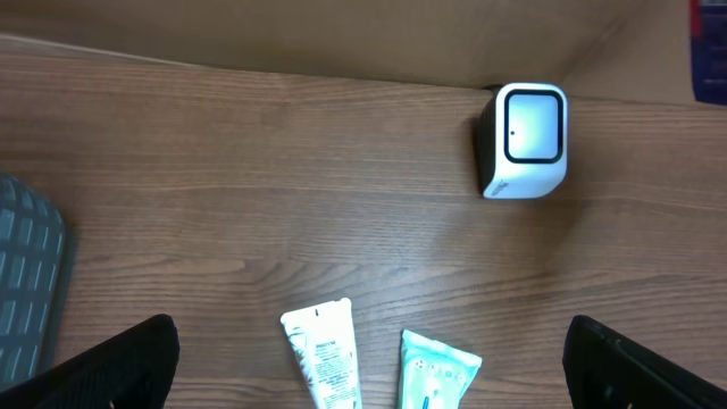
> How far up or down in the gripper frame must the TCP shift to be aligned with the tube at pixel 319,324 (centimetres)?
Down 20.9 cm.
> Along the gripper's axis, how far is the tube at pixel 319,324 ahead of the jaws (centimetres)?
22.0 cm.
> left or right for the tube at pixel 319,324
Left.
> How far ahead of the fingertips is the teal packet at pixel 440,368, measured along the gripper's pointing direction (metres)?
0.202 m.
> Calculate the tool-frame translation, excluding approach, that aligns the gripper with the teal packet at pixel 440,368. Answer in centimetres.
Right 8.0 cm, then down 25.3 cm.
